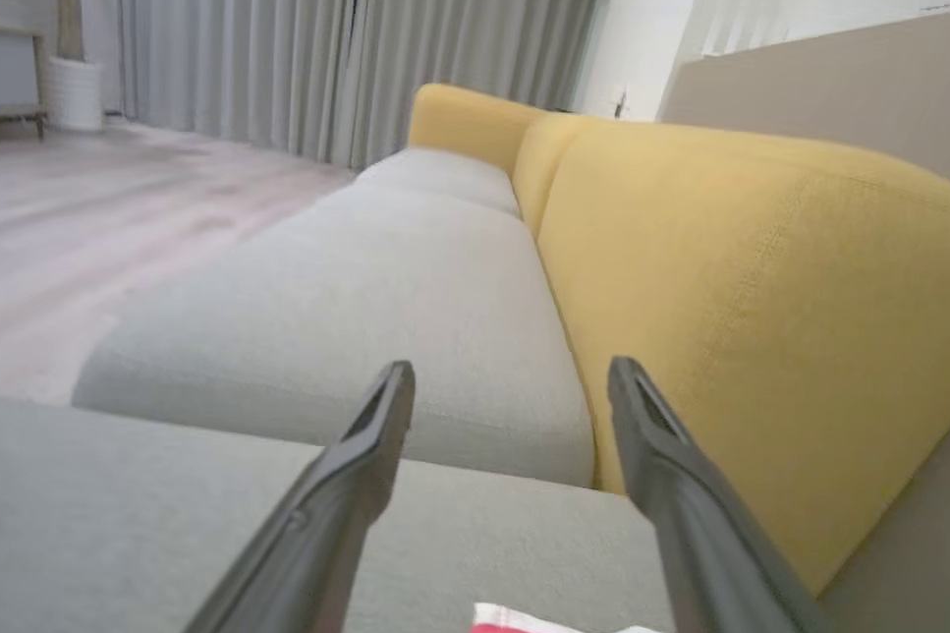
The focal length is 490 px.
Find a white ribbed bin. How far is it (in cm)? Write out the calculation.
Pixel: (74, 79)
Edge pixels: (74, 61), (74, 129)
Size in pixels = 129 - 61 = 68 px
True size ~ 33.3 cm
Distance = focal length * true size / size in pixels = 490 * 33.3 / 68 = 240.0 cm
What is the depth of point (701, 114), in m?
1.264
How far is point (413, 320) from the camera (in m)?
0.602
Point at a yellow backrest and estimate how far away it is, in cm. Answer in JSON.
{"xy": [772, 263], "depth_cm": 41.0}
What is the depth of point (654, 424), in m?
0.090
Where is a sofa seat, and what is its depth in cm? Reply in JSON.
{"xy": [397, 275], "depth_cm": 71.2}
